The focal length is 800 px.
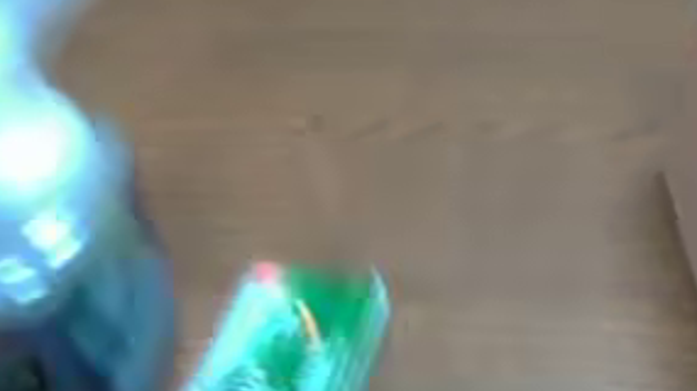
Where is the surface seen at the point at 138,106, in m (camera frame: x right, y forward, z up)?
(-0.114, 0.453, 0.050)

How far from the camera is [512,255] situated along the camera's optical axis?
35.4cm

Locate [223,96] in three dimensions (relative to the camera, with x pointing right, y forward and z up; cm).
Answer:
(-6.8, 45.3, 5.6)

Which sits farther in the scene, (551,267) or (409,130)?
(409,130)

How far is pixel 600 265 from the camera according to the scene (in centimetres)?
34.5

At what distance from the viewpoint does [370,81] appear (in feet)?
1.487

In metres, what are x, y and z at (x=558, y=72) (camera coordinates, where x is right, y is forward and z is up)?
(0.123, 0.449, 0.072)

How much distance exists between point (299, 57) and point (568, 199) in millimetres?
188

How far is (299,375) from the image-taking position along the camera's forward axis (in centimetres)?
28.8

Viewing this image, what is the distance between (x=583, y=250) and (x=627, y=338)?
4.9cm

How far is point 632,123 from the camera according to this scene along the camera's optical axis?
410mm

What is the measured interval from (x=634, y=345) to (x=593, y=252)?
5.0 centimetres

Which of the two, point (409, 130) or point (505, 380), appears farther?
point (409, 130)

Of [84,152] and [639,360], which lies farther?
[639,360]

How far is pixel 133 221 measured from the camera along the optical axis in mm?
282

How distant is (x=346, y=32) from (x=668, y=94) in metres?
0.197

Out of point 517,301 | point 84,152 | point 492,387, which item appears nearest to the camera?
point 84,152

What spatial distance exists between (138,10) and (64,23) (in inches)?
1.76

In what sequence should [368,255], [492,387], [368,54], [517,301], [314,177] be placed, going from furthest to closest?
[368,54]
[314,177]
[368,255]
[517,301]
[492,387]

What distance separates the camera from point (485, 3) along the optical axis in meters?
0.507

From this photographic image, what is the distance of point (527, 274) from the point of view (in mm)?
345

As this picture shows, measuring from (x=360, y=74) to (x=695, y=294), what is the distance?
22.3 cm

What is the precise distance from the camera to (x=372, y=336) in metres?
0.317
